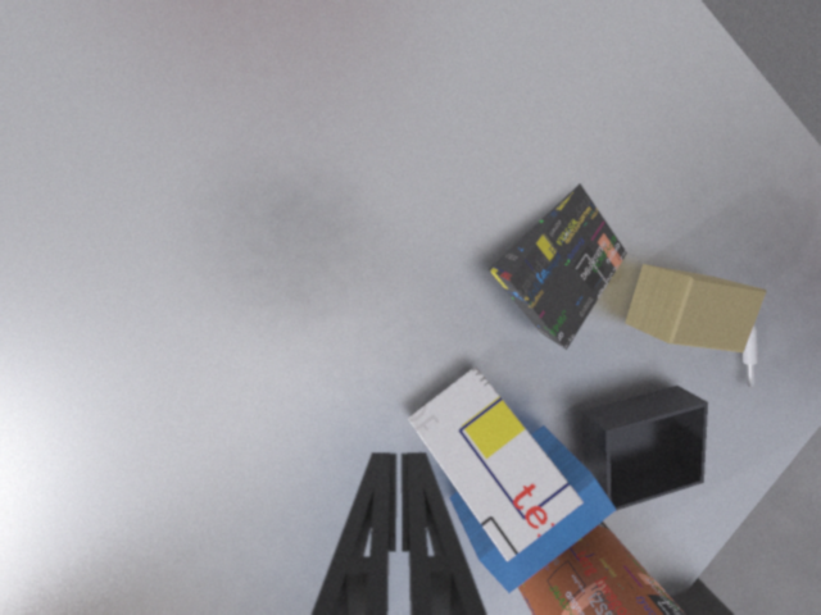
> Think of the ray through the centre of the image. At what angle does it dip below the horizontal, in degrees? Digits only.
69
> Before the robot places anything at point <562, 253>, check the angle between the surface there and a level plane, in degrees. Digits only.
22
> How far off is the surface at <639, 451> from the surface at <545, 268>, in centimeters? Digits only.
15.0
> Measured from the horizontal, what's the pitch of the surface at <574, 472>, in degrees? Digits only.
90
